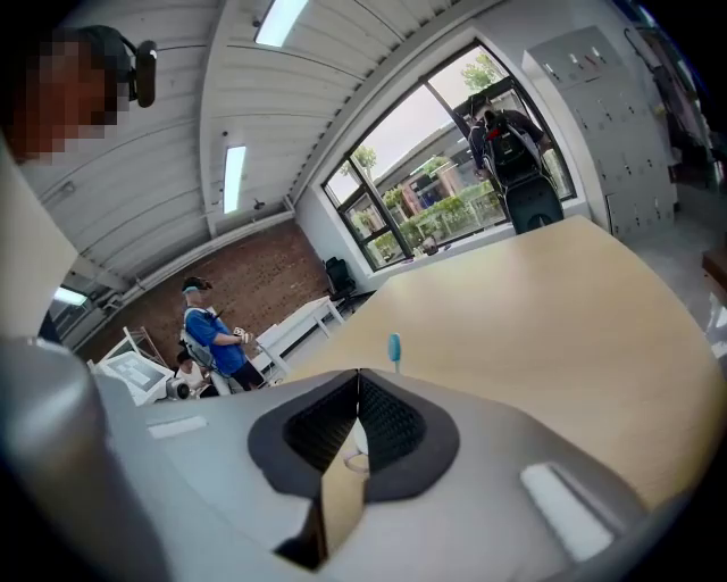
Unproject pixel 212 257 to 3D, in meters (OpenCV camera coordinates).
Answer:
(-2.686, -0.521, 2.529)

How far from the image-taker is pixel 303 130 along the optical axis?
173.8cm

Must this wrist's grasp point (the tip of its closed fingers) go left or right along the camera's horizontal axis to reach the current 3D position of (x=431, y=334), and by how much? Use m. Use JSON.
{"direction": "right", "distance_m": 0.173}

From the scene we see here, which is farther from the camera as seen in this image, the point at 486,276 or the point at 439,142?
the point at 439,142

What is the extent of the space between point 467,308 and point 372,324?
0.331m

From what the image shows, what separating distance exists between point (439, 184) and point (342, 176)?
1.656 meters

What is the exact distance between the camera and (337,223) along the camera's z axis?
311.1 centimetres

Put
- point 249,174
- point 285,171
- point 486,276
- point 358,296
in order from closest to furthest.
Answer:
point 486,276 → point 249,174 → point 285,171 → point 358,296

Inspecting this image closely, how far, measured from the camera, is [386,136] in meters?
1.962

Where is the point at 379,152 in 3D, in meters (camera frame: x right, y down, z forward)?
(0.295, -1.991, 2.169)

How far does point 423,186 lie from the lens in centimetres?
213.9

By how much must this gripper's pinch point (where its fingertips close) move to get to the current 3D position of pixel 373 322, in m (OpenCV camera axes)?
(0.055, 0.081, 0.515)

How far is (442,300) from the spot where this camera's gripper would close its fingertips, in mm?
444

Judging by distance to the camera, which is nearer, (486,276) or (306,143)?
(486,276)

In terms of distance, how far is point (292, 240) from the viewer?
3579 mm

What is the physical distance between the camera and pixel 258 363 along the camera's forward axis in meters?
2.721

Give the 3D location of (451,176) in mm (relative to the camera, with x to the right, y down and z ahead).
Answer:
(1183, -1416, 1839)

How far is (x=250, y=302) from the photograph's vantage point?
9.373 ft

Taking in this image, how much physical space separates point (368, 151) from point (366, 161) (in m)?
0.166

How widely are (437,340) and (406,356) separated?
78mm

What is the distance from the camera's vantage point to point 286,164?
2.241m

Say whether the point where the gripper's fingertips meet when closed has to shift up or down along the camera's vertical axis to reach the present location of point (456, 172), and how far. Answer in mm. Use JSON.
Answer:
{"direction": "up", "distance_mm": 1502}

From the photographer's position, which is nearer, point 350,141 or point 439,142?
point 439,142

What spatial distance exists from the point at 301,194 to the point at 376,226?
1.712m

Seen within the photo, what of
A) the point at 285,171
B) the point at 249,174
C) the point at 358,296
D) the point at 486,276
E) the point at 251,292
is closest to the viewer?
the point at 486,276

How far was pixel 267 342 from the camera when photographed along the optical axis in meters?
1.304

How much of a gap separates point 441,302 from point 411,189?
2.366m
